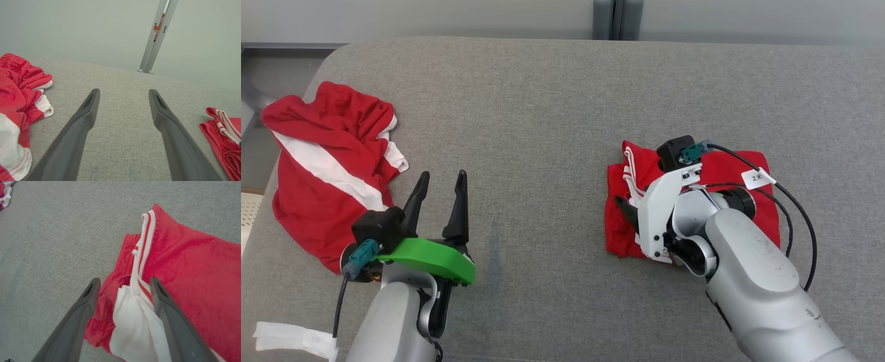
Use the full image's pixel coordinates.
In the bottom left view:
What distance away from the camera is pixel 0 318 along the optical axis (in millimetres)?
202

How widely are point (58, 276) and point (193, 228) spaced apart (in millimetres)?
187

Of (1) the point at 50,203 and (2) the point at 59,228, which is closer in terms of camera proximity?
(2) the point at 59,228

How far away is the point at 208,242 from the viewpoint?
120 mm

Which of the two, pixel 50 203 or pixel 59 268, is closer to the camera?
pixel 59 268

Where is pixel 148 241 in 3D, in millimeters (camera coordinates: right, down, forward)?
(25, -28, 113)

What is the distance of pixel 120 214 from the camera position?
174 millimetres

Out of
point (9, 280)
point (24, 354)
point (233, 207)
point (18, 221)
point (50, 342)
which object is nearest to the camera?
point (50, 342)

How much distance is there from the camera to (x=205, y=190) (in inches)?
6.14

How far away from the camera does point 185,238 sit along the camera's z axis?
11.9 cm

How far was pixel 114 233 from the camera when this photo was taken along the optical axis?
0.551ft

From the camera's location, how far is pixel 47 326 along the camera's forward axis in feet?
0.552

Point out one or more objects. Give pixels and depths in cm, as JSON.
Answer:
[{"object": "garment", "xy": [210, 268], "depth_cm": 11.3}]

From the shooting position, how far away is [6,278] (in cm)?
20.8

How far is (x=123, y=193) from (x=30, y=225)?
17.3 cm

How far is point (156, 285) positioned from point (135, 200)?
13.8 cm

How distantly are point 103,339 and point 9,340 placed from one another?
180mm

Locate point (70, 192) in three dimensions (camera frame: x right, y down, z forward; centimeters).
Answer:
(-8.8, -13.8, 21.3)
